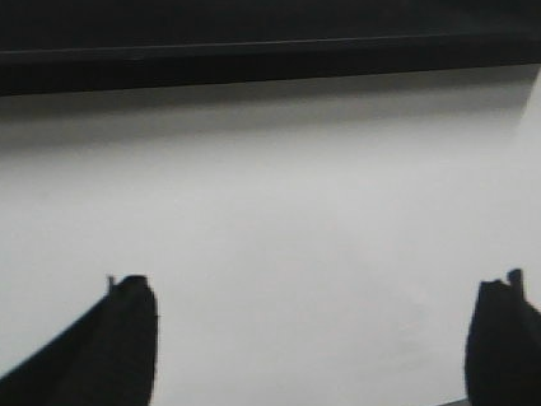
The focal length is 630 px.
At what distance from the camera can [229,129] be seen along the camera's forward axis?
0.42m

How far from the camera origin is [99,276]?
433 mm

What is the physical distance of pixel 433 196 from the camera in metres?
0.48

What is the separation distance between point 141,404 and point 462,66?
33.2 cm

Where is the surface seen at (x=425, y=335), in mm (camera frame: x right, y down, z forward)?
(128, 108, 522)

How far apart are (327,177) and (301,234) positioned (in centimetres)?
4.7

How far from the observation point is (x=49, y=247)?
417 millimetres

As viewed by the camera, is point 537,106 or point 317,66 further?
point 537,106

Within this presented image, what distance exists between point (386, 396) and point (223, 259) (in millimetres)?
191

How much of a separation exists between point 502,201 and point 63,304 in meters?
0.34

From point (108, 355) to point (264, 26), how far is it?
0.932 ft

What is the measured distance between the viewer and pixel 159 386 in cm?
47.4

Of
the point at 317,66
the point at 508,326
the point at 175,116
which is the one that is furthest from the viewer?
the point at 175,116

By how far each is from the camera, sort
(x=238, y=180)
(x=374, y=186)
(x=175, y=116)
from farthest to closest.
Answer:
(x=374, y=186) > (x=238, y=180) > (x=175, y=116)

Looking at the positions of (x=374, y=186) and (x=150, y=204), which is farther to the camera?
(x=374, y=186)

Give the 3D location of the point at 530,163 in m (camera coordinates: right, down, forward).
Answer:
(0.211, -0.032, 0.497)

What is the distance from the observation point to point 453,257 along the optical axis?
0.51 m

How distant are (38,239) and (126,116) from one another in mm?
95

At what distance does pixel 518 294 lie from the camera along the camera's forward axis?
0.335ft

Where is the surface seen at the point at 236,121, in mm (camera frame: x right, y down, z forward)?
(-23, -55, 422)

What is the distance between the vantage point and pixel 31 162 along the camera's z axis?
39.5 cm

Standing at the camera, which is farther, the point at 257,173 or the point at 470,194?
the point at 470,194

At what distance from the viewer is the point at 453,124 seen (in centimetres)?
46.8
